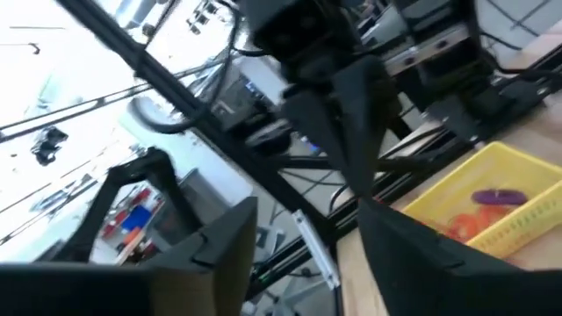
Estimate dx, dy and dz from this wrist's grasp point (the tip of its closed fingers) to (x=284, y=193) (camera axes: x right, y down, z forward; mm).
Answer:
(-4, 47, 440)

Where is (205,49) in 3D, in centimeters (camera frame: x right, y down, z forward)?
(-112.8, -164.0, 424.3)

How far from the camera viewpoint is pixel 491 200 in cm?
35.3

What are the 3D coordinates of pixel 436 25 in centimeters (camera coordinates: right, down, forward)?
(9.6, -8.3, 17.6)

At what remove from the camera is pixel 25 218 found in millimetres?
4233

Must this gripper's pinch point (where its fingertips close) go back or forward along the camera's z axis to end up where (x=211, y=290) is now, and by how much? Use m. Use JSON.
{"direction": "back", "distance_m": 0.050}

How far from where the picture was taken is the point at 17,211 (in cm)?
415.3

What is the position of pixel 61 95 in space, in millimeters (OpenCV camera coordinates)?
(-2609, -762, 3346)

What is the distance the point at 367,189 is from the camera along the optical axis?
0.16 metres

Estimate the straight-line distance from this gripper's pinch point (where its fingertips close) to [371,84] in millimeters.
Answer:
104

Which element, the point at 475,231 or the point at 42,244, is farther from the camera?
the point at 42,244

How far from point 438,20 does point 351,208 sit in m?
0.46

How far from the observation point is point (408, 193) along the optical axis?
517 mm

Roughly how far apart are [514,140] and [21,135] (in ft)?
10.69

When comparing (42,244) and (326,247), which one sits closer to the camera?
(326,247)

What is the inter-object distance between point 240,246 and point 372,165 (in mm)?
112

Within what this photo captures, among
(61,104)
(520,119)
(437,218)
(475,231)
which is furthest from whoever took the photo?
(61,104)

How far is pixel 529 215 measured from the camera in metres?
0.29

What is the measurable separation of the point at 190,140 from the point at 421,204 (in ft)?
12.95

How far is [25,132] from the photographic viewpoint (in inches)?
95.34

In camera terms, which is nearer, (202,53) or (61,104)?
(61,104)

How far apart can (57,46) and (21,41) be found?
1.199 feet

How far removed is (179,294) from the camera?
4.5 centimetres

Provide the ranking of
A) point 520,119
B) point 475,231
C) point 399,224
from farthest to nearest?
1. point 520,119
2. point 475,231
3. point 399,224

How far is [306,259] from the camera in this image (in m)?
0.61

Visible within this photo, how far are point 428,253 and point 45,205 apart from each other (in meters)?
5.78

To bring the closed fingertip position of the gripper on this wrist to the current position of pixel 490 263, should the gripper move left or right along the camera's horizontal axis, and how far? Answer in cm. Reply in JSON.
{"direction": "right", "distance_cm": 3.2}
